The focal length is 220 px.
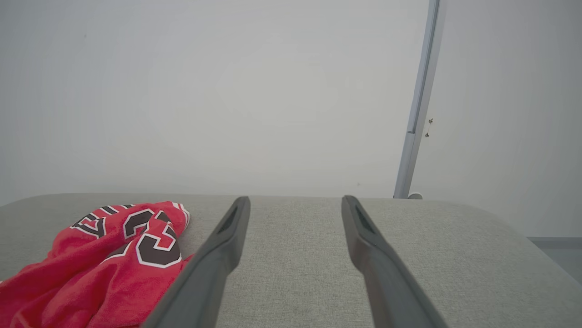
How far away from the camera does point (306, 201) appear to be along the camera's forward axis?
44.1cm

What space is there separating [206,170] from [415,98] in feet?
1.89

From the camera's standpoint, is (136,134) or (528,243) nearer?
(528,243)

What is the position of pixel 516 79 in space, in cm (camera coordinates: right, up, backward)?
(56.4, 21.1, -54.5)

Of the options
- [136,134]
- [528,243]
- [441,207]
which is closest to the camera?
[528,243]

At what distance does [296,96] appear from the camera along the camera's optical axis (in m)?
0.54

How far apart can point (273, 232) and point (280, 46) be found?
15.59 inches

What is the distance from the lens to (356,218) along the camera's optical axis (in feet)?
0.29

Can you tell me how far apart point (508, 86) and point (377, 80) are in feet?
1.16

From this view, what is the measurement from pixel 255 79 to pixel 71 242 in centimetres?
43.3

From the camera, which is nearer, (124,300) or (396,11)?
(124,300)

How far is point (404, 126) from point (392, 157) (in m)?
0.08

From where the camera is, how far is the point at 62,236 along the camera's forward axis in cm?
22.9

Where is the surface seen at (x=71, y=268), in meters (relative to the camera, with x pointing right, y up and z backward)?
(-0.210, -0.100, -0.206)

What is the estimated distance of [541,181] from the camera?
637 millimetres

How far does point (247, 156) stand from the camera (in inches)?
23.39

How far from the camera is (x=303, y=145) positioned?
57.7 centimetres

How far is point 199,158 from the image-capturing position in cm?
60.3

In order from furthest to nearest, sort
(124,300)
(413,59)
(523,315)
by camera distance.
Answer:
1. (413,59)
2. (523,315)
3. (124,300)

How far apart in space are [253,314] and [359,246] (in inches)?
8.05

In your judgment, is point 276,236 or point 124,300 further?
point 276,236

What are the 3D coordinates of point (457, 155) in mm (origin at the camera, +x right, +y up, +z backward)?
(463, 24, -624)

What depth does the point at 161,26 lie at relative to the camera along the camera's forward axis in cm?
49.3
